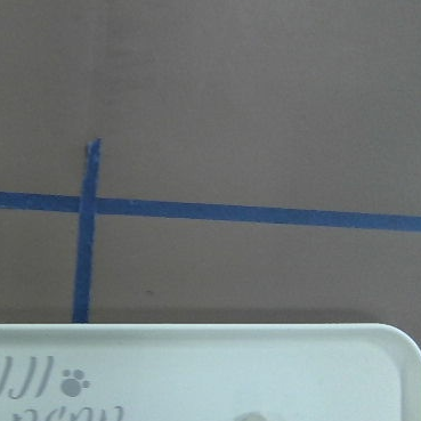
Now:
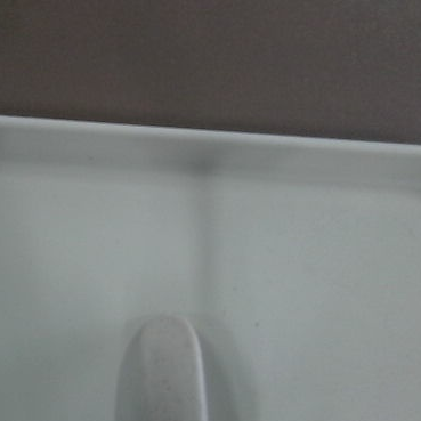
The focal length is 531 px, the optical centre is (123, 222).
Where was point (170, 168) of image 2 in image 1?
[252, 337]
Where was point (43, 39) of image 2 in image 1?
[183, 272]
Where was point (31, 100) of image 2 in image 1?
[179, 305]
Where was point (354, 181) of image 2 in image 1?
[340, 337]
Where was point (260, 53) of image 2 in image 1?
[291, 272]
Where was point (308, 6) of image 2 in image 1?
[313, 246]
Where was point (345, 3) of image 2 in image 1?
[330, 244]
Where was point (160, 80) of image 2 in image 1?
[243, 290]
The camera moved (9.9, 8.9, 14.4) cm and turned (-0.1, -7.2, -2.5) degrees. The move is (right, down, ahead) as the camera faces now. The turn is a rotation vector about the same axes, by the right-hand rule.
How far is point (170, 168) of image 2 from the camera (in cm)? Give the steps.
Same point in image 1: (252, 337)
Lens distortion: small
Corrected for the turn = (252, 337) rotated by (0.1, 7.2, 2.5) degrees = (320, 348)
Shift in y = 348 - 168 = 180 px
Pixels from centre = 348 - 222 = 126 px
Depth = (focal length * move down - pixels from centre * move ahead) / shift = (531 * 8.9 - 126 * 14.4) / 180 = (4725.9 - 1814.4) / 180 = 2911.5 / 180 = 16.2 cm
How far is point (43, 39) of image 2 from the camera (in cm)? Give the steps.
Same point in image 1: (183, 272)
Lens distortion: small
Corrected for the turn = (183, 272) rotated by (0.1, 7.2, 2.5) degrees = (250, 276)
Shift in y = 276 - 39 = 237 px
Pixels from centre = 276 - 222 = 54 px
Depth = (focal length * move down - pixels from centre * move ahead) / shift = (531 * 8.9 - 54 * 14.4) / 237 = (4725.9 - 777.6) / 237 = 3948.3 / 237 = 16.7 cm
